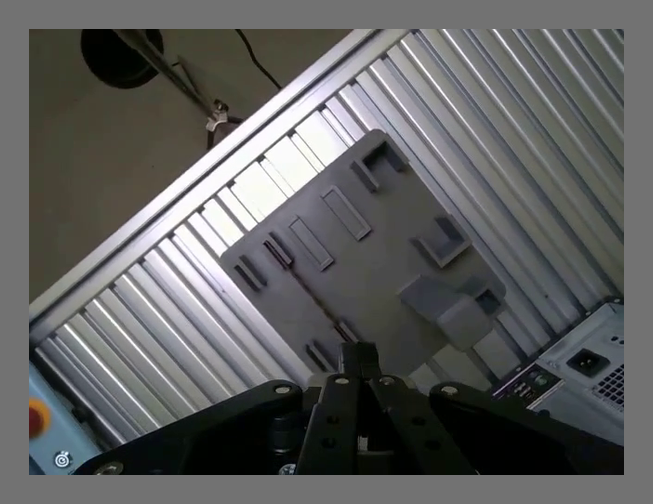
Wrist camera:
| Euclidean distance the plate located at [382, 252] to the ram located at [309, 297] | 85 millimetres |
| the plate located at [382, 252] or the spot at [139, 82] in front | the plate located at [382, 252] |
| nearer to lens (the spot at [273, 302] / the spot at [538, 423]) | the spot at [538, 423] |
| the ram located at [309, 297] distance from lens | 366 millimetres |
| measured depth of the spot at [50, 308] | 369 millimetres |
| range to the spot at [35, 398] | 331 millimetres |
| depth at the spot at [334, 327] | 360 millimetres |
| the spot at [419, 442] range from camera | 78 millimetres |
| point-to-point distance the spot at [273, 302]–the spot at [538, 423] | 296 millimetres |
